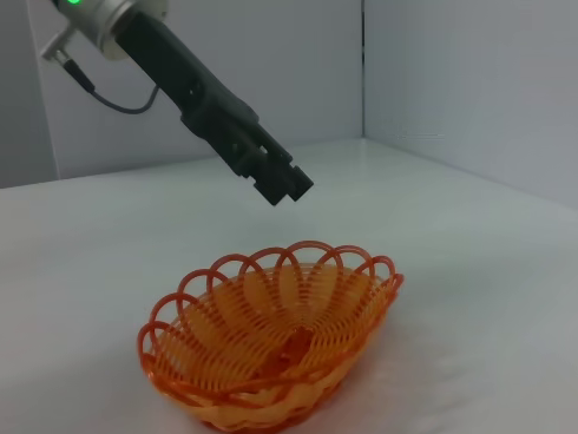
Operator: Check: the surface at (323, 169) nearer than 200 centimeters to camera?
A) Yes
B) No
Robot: A
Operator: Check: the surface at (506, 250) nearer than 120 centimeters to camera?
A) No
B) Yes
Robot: B
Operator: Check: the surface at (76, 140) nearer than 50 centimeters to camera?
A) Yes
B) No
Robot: B
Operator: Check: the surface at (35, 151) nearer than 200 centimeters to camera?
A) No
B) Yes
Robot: B
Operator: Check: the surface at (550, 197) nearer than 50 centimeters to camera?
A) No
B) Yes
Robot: A
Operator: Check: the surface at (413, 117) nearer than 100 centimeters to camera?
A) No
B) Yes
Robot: B
